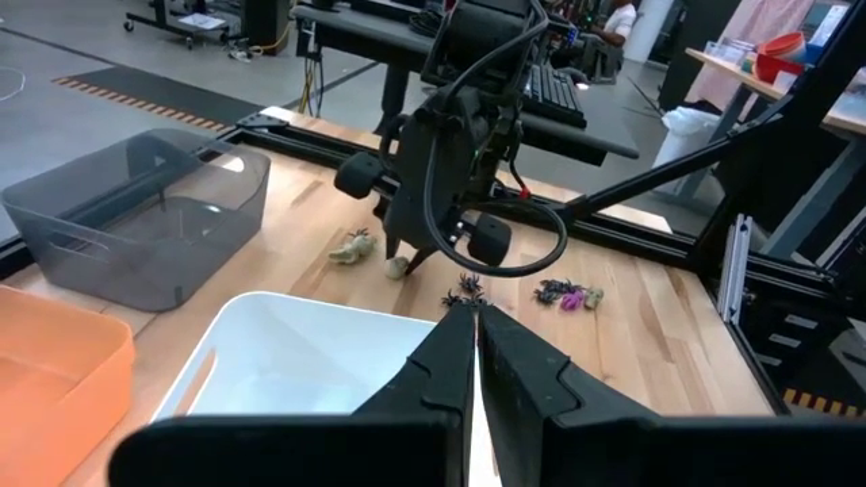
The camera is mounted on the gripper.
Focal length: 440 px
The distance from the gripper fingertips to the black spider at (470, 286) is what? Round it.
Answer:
40 centimeters away.
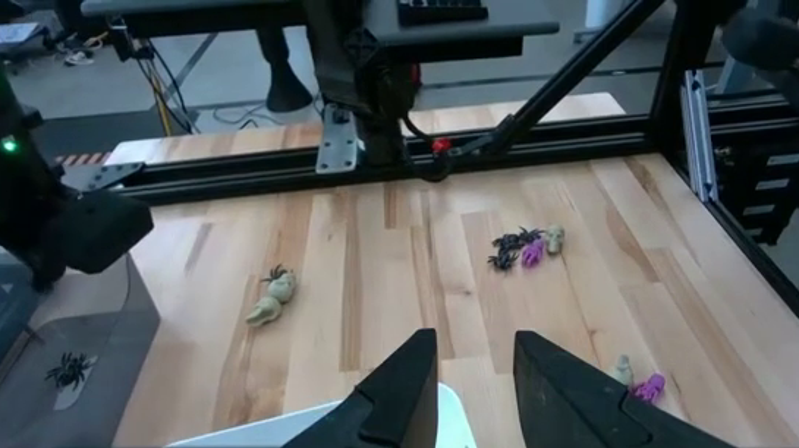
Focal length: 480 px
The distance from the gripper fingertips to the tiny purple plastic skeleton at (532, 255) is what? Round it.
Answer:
38 centimeters away.
